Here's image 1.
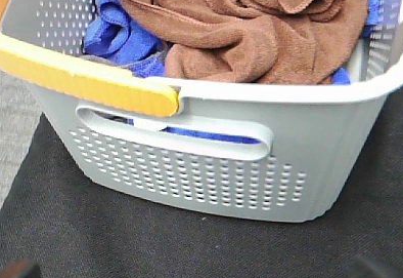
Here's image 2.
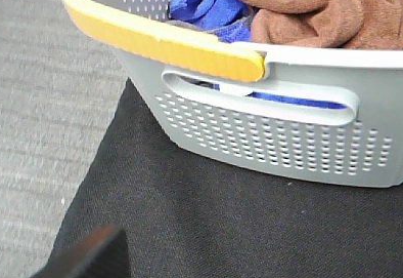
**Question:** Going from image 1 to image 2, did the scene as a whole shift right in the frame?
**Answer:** yes

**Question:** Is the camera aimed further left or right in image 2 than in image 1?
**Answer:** left

